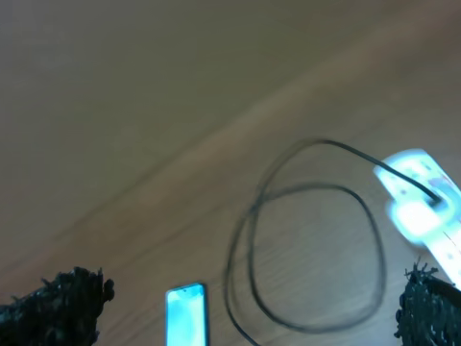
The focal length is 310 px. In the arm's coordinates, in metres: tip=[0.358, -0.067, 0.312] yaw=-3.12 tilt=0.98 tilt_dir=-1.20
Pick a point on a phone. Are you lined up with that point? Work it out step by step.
Phone: at (186, 312)
Where the gripper would land, going straight down: (388, 317)
Offset right in the picture ≈ -0.287 m
Offset up in the picture ≈ 0.010 m
Picture right, in the arm's axes = (cos(yaw), sin(yaw)) = (cos(-3.12), sin(-3.12)) = (-1.000, -0.022)
Picture up, in the arm's axes = (-sin(yaw), cos(yaw)) = (0.022, -1.000)
Move = offset right × picture right + offset up × picture up = -0.287 × (-1.000, -0.022) + 0.010 × (0.022, -1.000) = (0.287, -0.004) m
Target = tip + move = (0.358, -0.067) + (0.287, -0.004) = (0.645, -0.071) m
Length of the move = √(0.287² + (-0.004)²) = 0.287 m
Lined up (within 0.02 m)? 0.287 ≥ 0.02, so no
